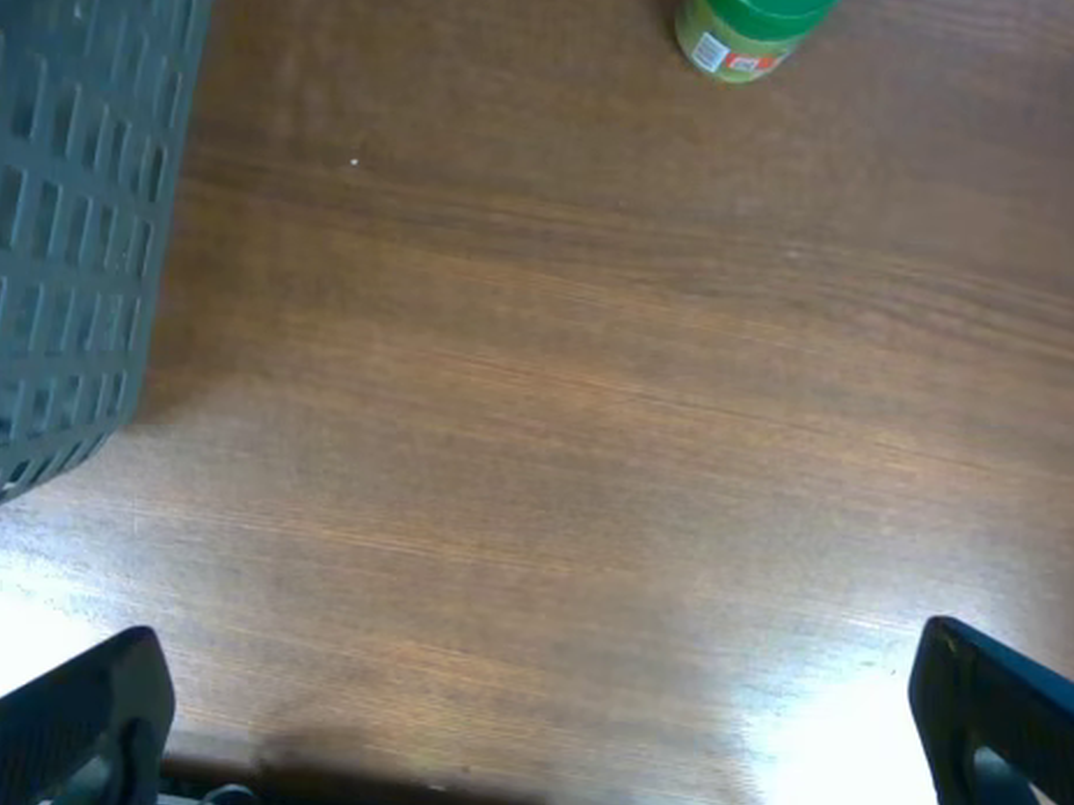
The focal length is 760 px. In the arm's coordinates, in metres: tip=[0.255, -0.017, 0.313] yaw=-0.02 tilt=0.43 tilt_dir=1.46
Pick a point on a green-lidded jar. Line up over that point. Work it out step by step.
Green-lidded jar: at (748, 17)
Going straight down, the gripper lands at: (521, 443)
Offset right in the picture ≈ 0.101 m
Offset up in the picture ≈ 0.204 m
Picture right, in the arm's axes = (cos(yaw), sin(yaw)) = (cos(-0.02), sin(-0.02)) = (1.000, -0.020)
Picture up, in the arm's axes = (-sin(yaw), cos(yaw)) = (0.020, 1.000)
Move = offset right × picture right + offset up × picture up = 0.101 × (1.000, -0.020) + 0.204 × (0.020, 1.000) = (0.105, 0.202) m
Goal = tip + move = (0.255, -0.017) + (0.105, 0.202) = (0.360, 0.185) m
Distance to move = √(0.105² + 0.202²) = 0.228 m
Already lined up (within 0.02 m)? 0.228 ≥ 0.02, so no
